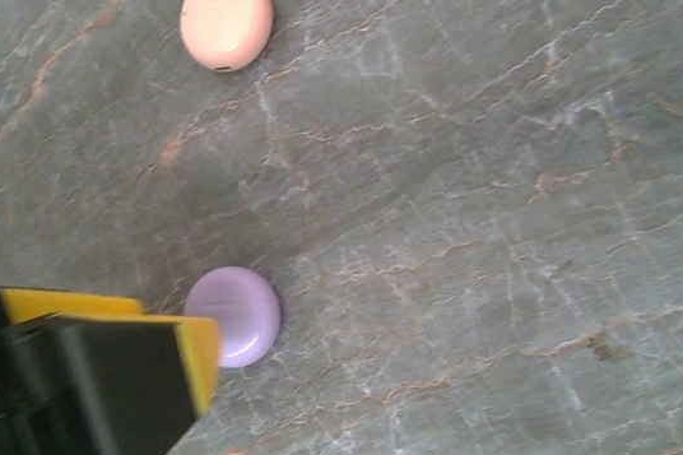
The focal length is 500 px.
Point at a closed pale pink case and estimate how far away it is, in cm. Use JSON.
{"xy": [226, 28], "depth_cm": 24.5}
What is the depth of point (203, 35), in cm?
24.9
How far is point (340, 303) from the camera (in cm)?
24.1
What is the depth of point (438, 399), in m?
0.22
